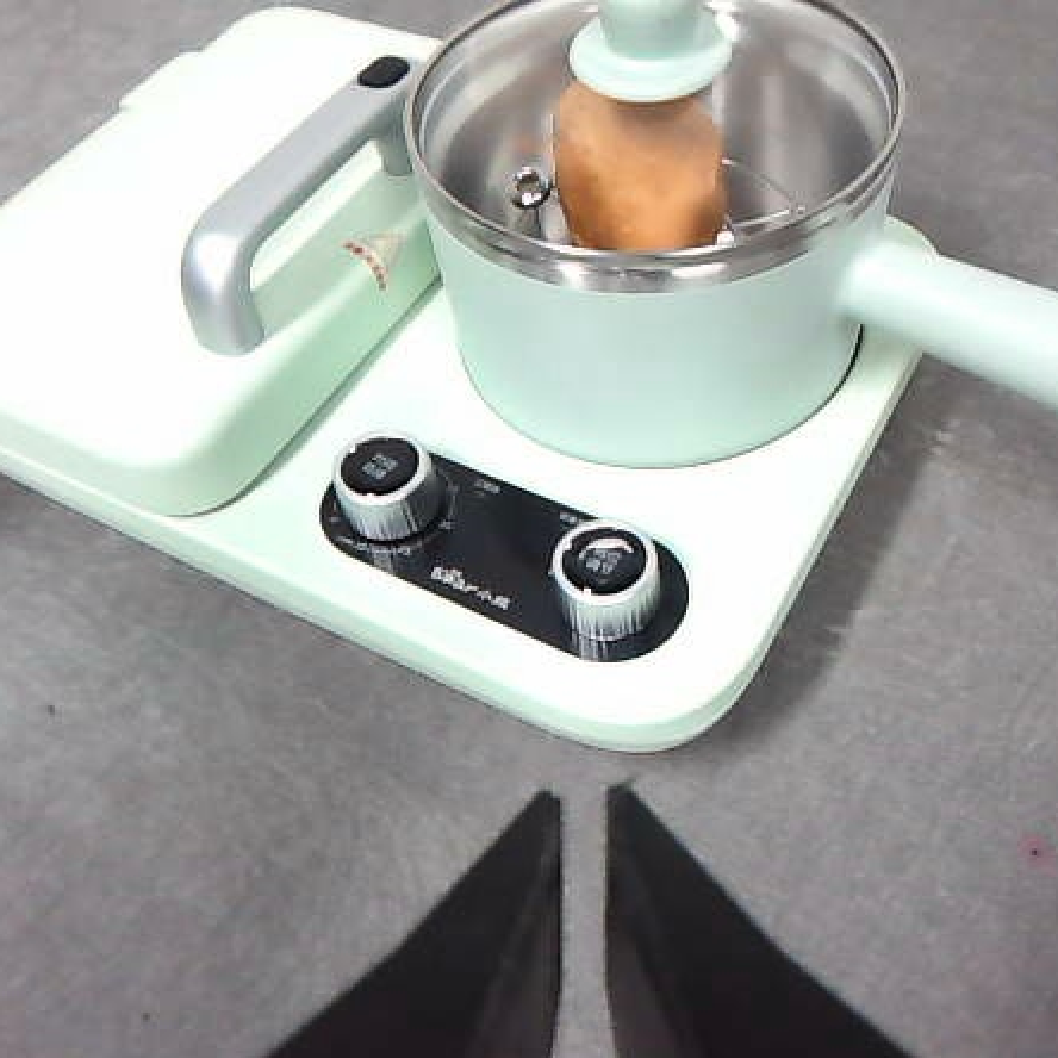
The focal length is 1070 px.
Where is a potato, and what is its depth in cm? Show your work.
Pixel: (637, 170)
Edge pixels: (556, 167), (720, 167)
Size in pixels = 720 - 556 = 164 px
Real size ≈ 5.4 cm
Depth = focal length · real size / size in pixels = 1070 · 5.4 / 164 = 35.2 cm
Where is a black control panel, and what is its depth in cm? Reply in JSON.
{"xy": [511, 551], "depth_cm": 35.6}
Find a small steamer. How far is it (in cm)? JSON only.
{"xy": [658, 337], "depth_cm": 32.4}
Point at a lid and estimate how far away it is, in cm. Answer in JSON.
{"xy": [658, 110], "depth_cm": 33.2}
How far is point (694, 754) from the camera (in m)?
0.37
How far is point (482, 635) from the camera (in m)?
0.34
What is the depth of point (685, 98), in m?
0.33
